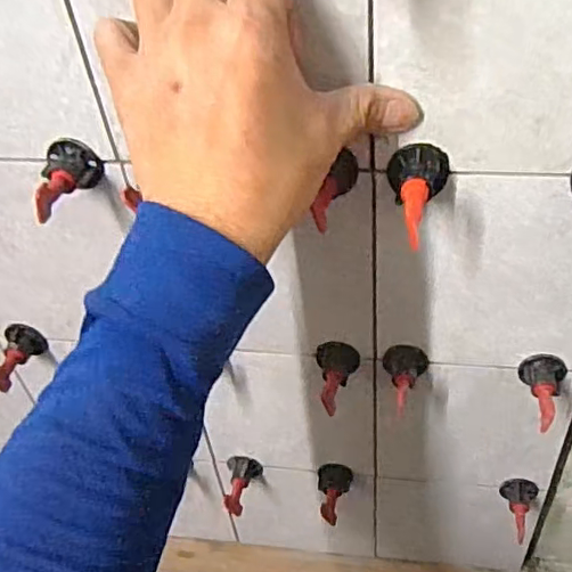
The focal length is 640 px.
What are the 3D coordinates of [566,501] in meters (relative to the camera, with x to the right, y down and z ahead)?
(0.260, 0.199, 0.555)

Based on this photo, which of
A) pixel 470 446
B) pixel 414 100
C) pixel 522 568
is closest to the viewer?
pixel 414 100

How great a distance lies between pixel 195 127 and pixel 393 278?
7.12 inches

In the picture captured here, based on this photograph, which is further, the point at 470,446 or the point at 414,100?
the point at 470,446

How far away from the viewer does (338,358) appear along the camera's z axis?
464 mm

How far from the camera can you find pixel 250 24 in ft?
0.890

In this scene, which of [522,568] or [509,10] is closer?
[509,10]

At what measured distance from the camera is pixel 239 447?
565 millimetres

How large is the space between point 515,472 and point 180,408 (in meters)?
0.354

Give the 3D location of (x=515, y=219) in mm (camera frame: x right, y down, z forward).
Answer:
(133, -38, 369)

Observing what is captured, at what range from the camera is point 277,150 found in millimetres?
277

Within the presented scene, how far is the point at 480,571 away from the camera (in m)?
0.659

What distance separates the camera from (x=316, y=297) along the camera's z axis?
433 mm

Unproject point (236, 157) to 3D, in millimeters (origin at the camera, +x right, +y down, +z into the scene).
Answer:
(-19, -51, 273)

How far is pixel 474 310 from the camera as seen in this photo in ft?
1.362

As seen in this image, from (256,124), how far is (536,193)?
0.172 meters

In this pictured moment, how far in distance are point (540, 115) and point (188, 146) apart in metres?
0.178

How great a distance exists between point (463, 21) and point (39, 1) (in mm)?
207

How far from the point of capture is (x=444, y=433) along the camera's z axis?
49.8 centimetres

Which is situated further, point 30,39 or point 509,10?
point 30,39

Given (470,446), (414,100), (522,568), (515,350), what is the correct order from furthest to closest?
1. (522,568)
2. (470,446)
3. (515,350)
4. (414,100)

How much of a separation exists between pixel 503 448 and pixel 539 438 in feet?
0.099

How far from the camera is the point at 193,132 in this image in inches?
10.97
